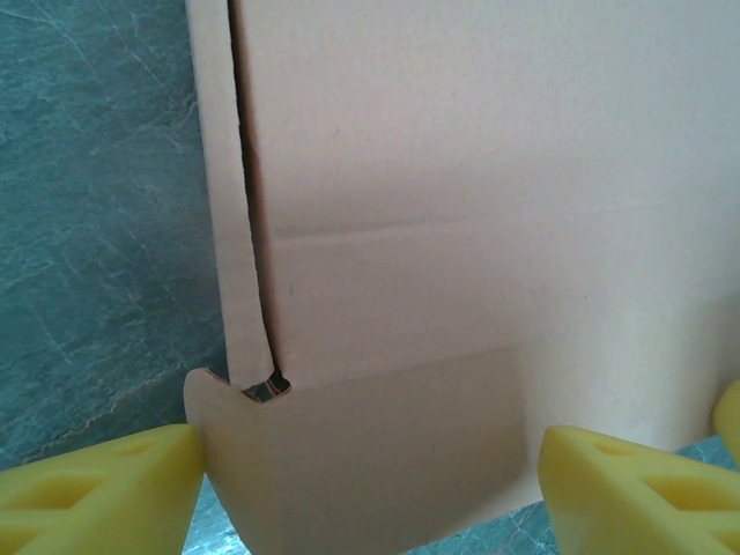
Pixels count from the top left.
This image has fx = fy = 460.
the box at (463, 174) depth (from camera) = 0.09 m.
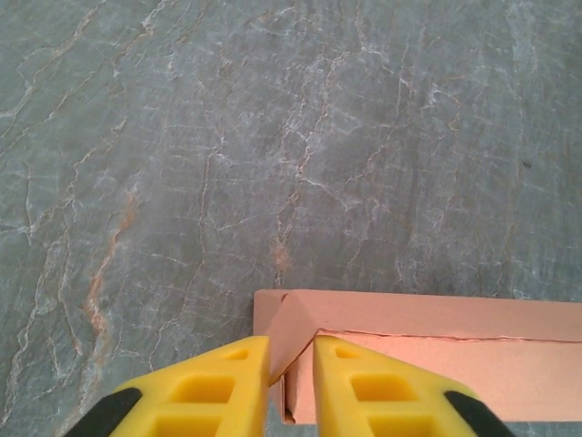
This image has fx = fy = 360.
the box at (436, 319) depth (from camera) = 0.13 m.
